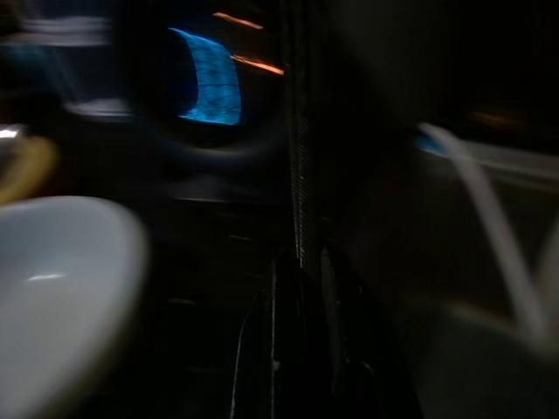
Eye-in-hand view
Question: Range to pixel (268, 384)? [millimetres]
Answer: about 61 mm

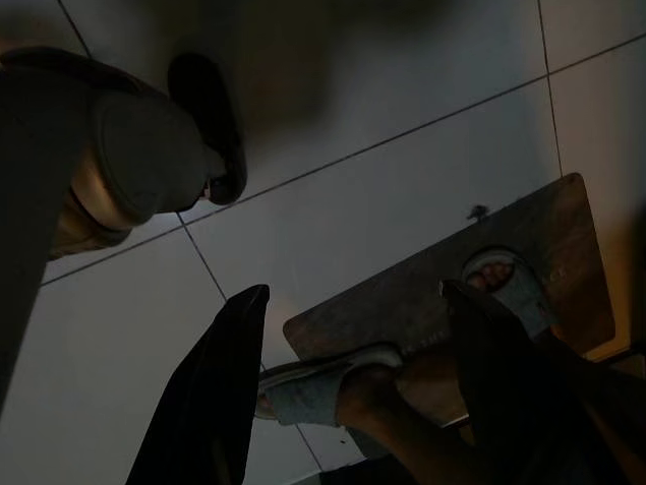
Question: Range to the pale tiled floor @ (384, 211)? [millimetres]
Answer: about 624 mm

